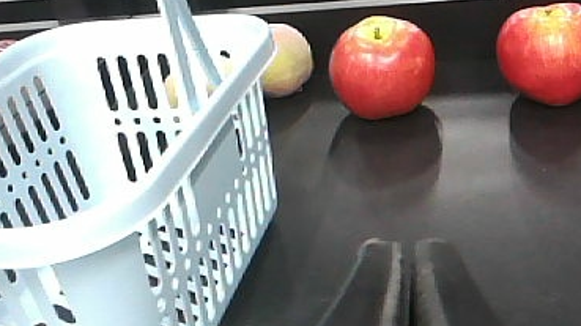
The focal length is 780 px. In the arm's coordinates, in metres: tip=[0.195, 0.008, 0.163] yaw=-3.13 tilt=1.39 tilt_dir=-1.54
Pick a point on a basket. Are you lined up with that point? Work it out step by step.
Basket: at (19, 246)
Going straight down, the gripper lands: below the picture
Offset right in the picture ≈ -0.176 m
Offset up in the picture ≈ 0.172 m
Picture right, in the arm's axes = (cos(yaw), sin(yaw)) = (cos(-3.13), sin(-3.13)) = (-1.000, -0.012)
Picture up, in the arm's axes = (-sin(yaw), cos(yaw)) = (0.012, -1.000)
Move = offset right * picture right + offset up * picture up = -0.176 * (-1.000, -0.012) + 0.172 * (0.012, -1.000) = (0.178, -0.170) m
Target = tip + move = (0.195, 0.008) + (0.178, -0.170) = (0.373, -0.162) m
Distance to move = sqrt(0.178^2 + (-0.170)^2) = 0.246 m
Lined up (within 0.02 m)? 0.246 >= 0.02, so no
